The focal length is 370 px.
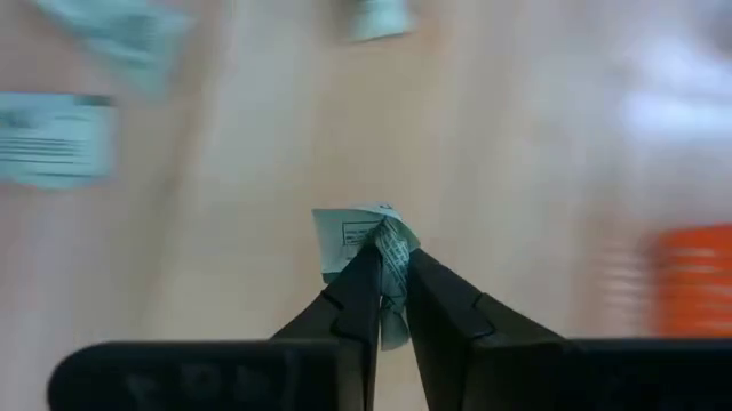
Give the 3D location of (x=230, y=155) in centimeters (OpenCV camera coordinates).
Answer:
(-5.1, -1.8, 14.2)

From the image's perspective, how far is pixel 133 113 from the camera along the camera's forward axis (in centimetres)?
13.4

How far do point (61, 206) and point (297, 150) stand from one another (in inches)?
3.32

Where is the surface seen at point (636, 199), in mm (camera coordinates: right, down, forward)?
(136, -2, 184)

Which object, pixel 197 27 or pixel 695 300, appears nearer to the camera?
pixel 197 27

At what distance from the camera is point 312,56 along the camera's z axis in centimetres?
15.0

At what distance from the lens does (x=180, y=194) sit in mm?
137

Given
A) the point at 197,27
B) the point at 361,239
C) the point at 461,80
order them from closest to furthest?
the point at 361,239
the point at 197,27
the point at 461,80

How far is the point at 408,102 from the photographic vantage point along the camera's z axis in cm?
15.9

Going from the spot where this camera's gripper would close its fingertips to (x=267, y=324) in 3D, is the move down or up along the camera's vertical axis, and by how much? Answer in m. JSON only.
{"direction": "down", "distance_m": 0.028}

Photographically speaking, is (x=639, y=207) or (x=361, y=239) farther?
(x=639, y=207)

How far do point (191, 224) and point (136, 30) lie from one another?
0.238ft

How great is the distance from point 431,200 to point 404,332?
0.232 feet

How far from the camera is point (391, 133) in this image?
6.16 inches

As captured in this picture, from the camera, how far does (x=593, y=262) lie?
17.6 centimetres

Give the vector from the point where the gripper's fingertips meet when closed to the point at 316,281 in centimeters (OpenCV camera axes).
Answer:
(-2.9, 1.2, 3.8)

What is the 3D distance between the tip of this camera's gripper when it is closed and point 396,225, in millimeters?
13

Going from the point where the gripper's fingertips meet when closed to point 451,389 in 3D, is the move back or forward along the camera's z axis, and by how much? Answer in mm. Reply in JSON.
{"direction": "back", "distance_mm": 38}

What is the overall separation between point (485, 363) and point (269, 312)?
0.337ft

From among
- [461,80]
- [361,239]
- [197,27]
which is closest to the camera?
[361,239]

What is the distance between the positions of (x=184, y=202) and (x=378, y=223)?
0.243 feet

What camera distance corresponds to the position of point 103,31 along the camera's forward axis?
130 millimetres

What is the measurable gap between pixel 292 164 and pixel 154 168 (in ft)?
0.162

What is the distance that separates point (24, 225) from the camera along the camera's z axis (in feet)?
0.412

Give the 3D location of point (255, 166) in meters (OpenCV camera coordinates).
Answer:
(-0.042, -0.015, 0.144)

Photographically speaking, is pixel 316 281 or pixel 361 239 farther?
pixel 316 281

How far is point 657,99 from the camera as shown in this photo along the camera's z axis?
0.621ft
